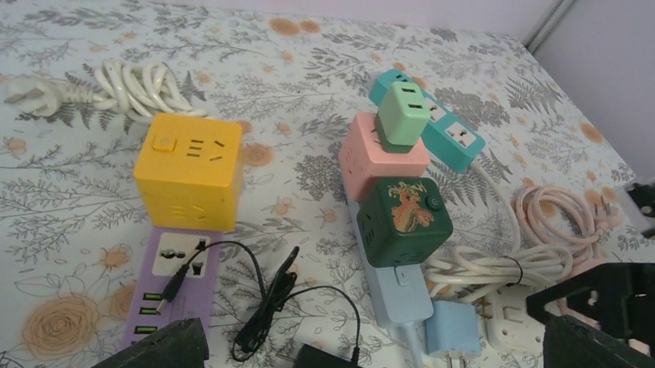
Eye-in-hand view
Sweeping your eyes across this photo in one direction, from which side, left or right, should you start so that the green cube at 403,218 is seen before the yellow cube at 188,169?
right
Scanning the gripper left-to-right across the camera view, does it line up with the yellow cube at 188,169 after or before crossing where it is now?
before
